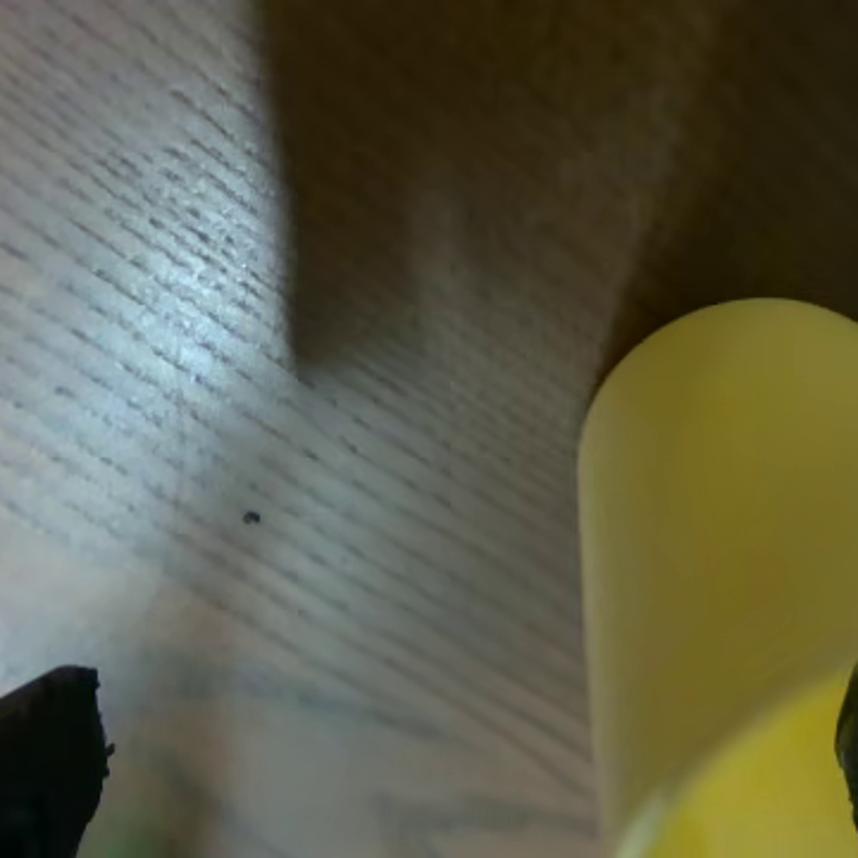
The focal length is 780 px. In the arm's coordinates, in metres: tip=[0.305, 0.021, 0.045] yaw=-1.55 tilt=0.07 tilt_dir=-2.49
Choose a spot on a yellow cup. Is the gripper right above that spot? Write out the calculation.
Yellow cup: pixel (761, 427)
Spot straight below the gripper: (438, 454)
Gap right in the image ≈ 0.039 m
Gap up in the image ≈ 0.030 m
Image right, in the arm's axes = (cos(yaw), sin(yaw)) = (cos(-1.55), sin(-1.55)) = (0.021, -1.000)
Image up, in the arm's axes = (-sin(yaw), cos(yaw)) = (1.000, 0.021)
Move = gap right × image right + gap up × image up = 0.039 × (0.021, -1.000) + 0.030 × (1.000, 0.021) = (0.031, -0.038) m
Goal = tip + move = (0.305, 0.021) + (0.031, -0.038) = (0.336, -0.017) m
Distance to move = √(0.031² + (-0.038)²) = 0.049 m
Lined up (within 0.02 m)? 0.049 ≥ 0.02, so no
